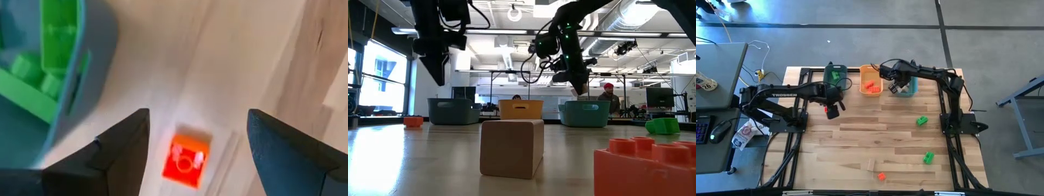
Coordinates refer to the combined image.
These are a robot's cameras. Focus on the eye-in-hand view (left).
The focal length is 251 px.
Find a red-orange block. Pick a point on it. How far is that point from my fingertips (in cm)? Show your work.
Where the fingertips would meet: pixel (203, 122), depth ≈ 11.0 cm
Red-orange block: pixel (187, 161), depth ≈ 20.2 cm
Ahead = object depth - fingertip depth = 20.2 - 11.0 = 9.2 cm
Right of the fingertips ≈ -0.4 cm
Down from the fingertips ≈ 4.8 cm
Distance = √(ahead² + right² + down²) = √(9.2² + (-0.4)² + 4.8²) = 10.4 cm
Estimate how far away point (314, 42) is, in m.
0.195
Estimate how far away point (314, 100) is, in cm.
19.9
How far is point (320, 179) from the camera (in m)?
0.061
